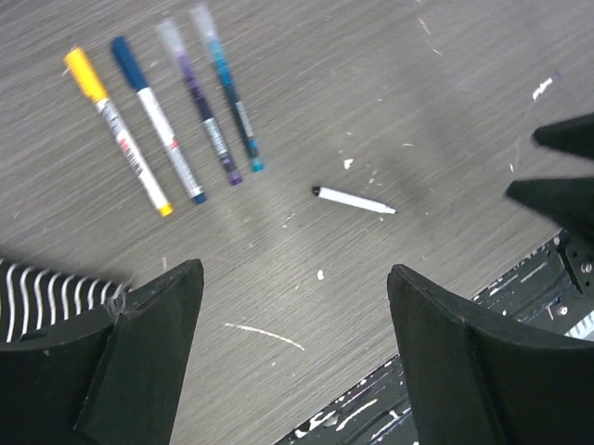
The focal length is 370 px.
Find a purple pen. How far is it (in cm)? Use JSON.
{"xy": [165, 28], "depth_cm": 28.7}
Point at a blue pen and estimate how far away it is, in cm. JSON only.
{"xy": [122, 55], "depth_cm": 27.8}
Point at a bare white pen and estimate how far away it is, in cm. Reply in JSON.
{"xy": [322, 192], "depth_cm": 33.0}
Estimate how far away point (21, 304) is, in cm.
27.0
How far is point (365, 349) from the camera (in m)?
0.356
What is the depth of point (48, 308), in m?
0.274
